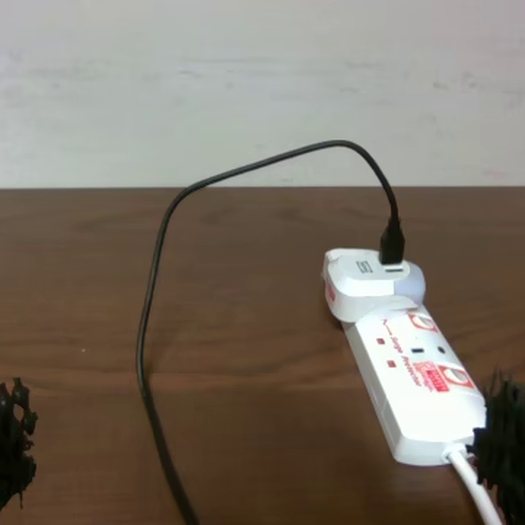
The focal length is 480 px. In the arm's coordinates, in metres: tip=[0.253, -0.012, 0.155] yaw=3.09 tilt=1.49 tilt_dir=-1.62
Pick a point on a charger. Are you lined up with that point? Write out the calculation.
Charger: pixel (140, 346)
Going straight down, the gripper lands: below the image
Gap right in the image ≈ -0.076 m
Gap up in the image ≈ 0.209 m
Image right, in the arm's axes = (cos(yaw), sin(yaw)) = (cos(3.09), sin(3.09)) = (-0.999, 0.052)
Image up, in the arm's axes = (-sin(yaw), cos(yaw)) = (-0.052, -0.999)
Move = gap right × image right + gap up × image up = -0.076 × (-0.999, 0.052) + 0.209 × (-0.052, -0.999) = (0.065, -0.213) m
New position = tip + move = (0.253, -0.012) + (0.065, -0.213) = (0.318, -0.225) m
Distance to move = √(0.065² + (-0.213)²) = 0.223 m
Lined up (within 0.02 m)? 0.223 ≥ 0.02, so no
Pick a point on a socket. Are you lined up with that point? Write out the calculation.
Socket: pixel (409, 375)
Going straight down, the gripper lands: below the image
Gap right in the image ≈ 0.106 m
Gap up in the image ≈ 0.162 m
Image right, in the arm's axes = (cos(yaw), sin(yaw)) = (cos(3.09), sin(3.09)) = (-0.999, 0.052)
Image up, in the arm's axes = (-sin(yaw), cos(yaw)) = (-0.052, -0.999)
Move = gap right × image right + gap up × image up = 0.106 × (-0.999, 0.052) + 0.162 × (-0.052, -0.999) = (-0.114, -0.156) m
New position = tip + move = (0.253, -0.012) + (-0.114, -0.156) = (0.139, -0.168) m
Distance to move = √((-0.114)² + (-0.156)²) = 0.193 m
Lined up (within 0.02 m)? 0.193 ≥ 0.02, so no
